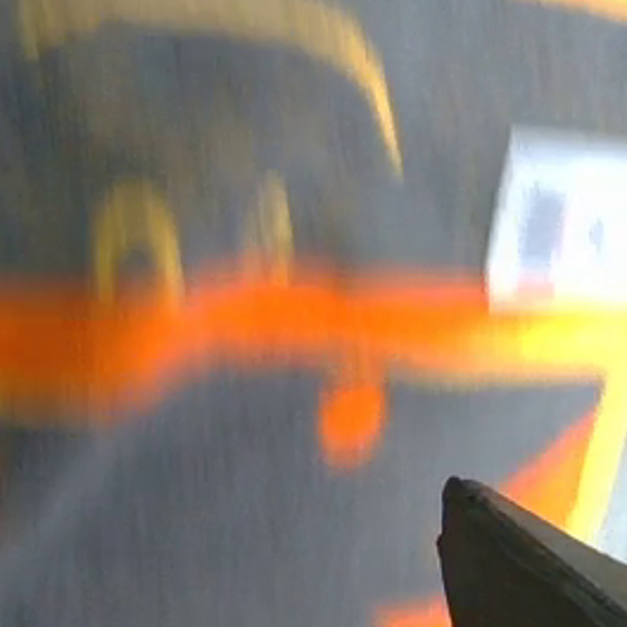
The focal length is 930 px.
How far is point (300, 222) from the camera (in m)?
0.18
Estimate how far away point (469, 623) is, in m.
0.13
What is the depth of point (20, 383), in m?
0.17
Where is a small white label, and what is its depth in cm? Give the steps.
Pixel: (583, 219)
Endpoints: (563, 307), (589, 138)
Span in the image = sqrt((589 - 563)^2 + (307 - 138)^2) = 171 px
Actual span: about 3.8 cm
Depth = focal length * actual span / span in the image = 930 * 3.8 / 171 = 20.7 cm
